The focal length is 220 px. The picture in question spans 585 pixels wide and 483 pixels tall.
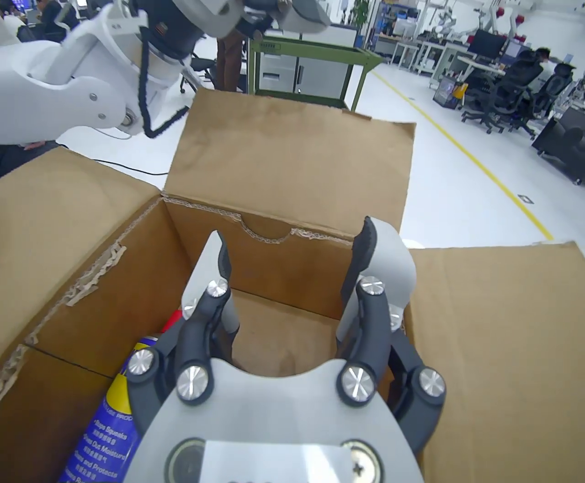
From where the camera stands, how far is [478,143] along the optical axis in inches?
101.14

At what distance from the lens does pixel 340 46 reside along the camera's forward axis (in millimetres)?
1296

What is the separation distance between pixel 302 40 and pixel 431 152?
1.753 meters

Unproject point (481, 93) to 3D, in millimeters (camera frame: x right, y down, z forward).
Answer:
(3122, -2147, 3016)

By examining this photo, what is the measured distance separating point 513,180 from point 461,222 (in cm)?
129.5

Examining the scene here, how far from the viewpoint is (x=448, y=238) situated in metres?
1.329

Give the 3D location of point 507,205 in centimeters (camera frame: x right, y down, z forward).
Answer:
(192.0, -23.8, 167.3)

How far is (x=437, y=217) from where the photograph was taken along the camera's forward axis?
4.800ft

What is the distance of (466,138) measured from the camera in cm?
263.5

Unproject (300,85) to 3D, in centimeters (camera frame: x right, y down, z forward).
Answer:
(14.2, -105.1, 151.4)

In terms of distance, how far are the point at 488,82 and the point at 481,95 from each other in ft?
0.768

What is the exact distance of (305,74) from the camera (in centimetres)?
146.7

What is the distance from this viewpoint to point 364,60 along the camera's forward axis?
110.1 centimetres

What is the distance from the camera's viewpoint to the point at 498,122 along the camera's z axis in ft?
9.960

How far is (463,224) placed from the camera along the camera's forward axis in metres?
1.444
